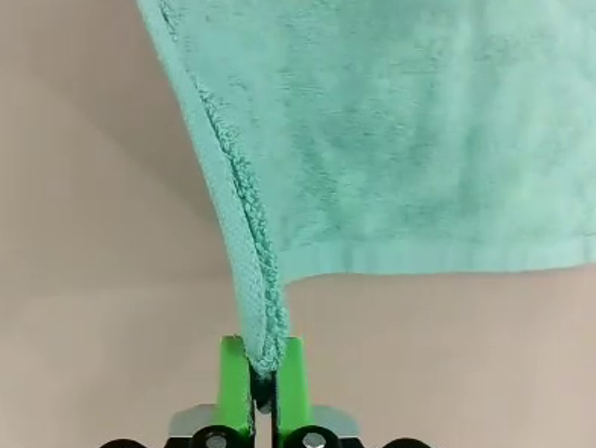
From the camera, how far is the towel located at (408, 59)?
about 25.2 cm
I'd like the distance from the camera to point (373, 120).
about 25.8 cm
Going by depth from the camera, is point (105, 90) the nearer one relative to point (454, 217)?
yes
